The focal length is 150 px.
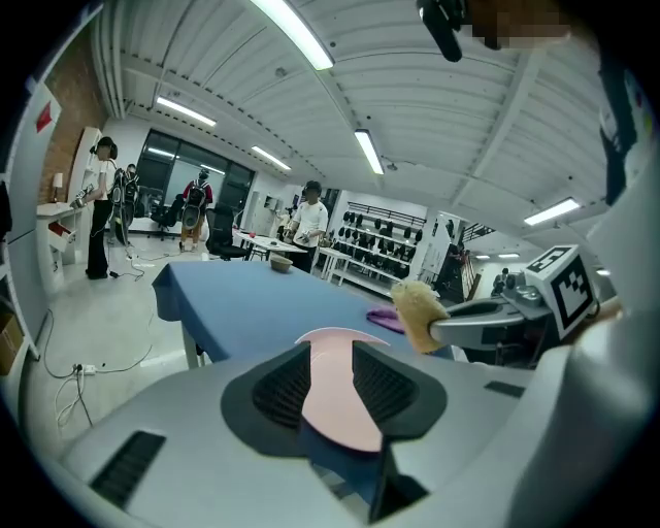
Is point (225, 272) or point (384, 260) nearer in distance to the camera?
point (225, 272)

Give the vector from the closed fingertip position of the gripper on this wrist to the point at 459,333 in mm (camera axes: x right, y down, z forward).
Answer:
(128, 19, 16)

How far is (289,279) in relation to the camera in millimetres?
648

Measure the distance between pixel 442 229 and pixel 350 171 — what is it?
383.0 cm

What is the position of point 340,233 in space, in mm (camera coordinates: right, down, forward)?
(292, -760, 3833)

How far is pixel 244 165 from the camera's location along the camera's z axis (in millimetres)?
3898

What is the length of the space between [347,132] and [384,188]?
2.011 m

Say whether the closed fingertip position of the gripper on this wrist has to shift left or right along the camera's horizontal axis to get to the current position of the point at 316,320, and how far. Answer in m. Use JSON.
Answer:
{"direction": "left", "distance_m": 0.043}

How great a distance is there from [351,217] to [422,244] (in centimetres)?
185.2

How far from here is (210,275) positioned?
1.428ft

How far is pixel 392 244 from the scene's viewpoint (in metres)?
3.290

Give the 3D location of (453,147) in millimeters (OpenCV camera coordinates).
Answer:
(1800, -1685, 1574)

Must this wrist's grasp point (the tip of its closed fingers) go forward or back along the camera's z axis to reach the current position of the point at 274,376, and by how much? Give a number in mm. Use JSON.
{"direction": "back", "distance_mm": 43}

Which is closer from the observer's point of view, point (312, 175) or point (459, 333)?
point (459, 333)

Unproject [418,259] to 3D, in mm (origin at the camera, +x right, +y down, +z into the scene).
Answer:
(2002, -101, 3214)

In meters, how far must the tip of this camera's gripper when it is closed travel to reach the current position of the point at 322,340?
0.218

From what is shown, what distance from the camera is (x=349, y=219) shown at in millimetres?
3731

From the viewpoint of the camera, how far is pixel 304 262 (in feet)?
6.708

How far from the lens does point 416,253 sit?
3.098 meters

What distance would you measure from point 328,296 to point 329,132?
2.996 meters

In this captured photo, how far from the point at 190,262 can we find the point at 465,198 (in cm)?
445.0

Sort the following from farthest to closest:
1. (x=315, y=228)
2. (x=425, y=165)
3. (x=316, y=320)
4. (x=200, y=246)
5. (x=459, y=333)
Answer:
(x=200, y=246) → (x=425, y=165) → (x=315, y=228) → (x=316, y=320) → (x=459, y=333)

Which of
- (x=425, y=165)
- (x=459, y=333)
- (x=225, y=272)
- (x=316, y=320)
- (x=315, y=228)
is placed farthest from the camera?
(x=425, y=165)

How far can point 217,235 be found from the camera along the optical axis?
1.903m

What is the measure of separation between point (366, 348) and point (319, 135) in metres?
3.436

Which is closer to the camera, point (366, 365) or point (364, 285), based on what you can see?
point (366, 365)

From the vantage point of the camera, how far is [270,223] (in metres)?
4.910
